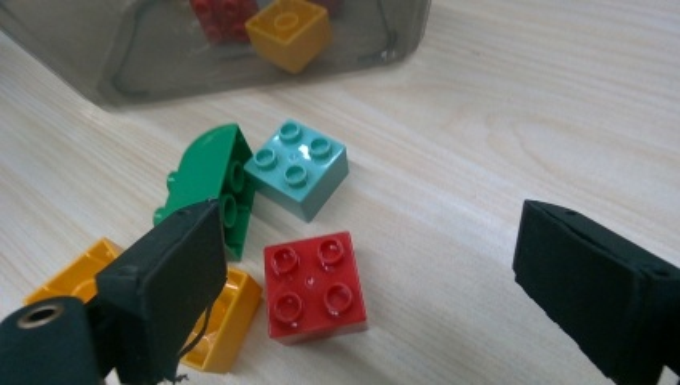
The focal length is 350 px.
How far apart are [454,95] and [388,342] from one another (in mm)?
126

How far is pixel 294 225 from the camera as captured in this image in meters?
0.150

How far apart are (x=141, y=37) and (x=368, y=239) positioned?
5.34 inches

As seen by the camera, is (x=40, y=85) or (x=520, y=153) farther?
(x=40, y=85)

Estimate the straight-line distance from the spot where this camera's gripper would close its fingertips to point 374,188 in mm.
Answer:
45

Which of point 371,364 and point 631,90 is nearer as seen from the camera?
point 371,364

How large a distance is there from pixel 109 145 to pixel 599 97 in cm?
25.3

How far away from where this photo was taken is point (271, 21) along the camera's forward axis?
15.8cm

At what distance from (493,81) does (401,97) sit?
49mm

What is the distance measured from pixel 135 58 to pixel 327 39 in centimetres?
9.3

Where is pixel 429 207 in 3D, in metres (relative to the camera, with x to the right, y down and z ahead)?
(0.039, 0.006, 0.149)

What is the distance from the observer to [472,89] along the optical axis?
18.1 centimetres

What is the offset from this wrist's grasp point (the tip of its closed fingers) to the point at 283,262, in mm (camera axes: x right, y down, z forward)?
(-29, 16, 10)

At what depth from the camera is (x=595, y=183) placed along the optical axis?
0.482ft

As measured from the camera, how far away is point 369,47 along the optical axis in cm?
17.9

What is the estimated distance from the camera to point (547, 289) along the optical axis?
0.081 metres

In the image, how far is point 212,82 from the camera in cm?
18.7

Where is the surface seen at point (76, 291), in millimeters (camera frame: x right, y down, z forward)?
(-92, 34, 122)

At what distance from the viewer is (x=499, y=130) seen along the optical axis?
166 millimetres

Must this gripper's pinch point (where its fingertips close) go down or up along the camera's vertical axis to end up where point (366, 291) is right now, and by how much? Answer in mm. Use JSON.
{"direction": "down", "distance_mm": 29}

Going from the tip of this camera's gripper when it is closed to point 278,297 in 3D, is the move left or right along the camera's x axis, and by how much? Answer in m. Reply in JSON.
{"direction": "left", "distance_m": 0.029}

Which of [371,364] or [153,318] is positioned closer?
[153,318]

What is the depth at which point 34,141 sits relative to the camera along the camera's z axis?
0.193 m

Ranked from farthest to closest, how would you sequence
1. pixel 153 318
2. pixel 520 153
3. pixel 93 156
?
pixel 93 156 → pixel 520 153 → pixel 153 318

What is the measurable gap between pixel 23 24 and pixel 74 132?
0.063 meters

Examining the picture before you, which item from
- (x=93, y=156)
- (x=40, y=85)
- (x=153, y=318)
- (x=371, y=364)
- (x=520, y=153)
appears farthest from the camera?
(x=40, y=85)

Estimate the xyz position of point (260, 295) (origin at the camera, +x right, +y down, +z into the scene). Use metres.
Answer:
(-0.030, 0.039, 0.132)
